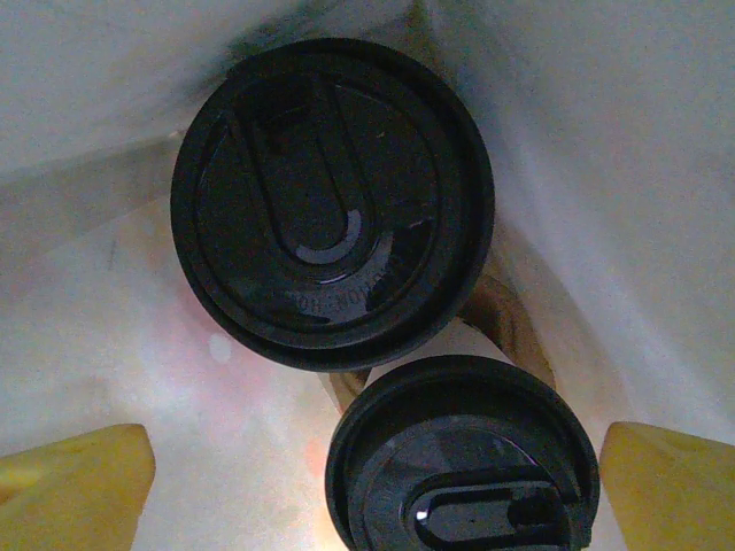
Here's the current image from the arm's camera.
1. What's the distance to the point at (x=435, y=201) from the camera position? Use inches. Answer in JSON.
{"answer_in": 4.1}
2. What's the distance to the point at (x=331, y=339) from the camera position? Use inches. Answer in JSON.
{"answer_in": 4.4}
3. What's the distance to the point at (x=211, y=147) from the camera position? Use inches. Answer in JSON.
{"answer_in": 4.3}
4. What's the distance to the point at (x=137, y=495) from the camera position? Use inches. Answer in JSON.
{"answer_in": 3.5}
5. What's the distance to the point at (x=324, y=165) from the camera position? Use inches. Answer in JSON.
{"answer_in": 4.1}
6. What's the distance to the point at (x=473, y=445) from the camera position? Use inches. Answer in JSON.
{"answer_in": 5.1}
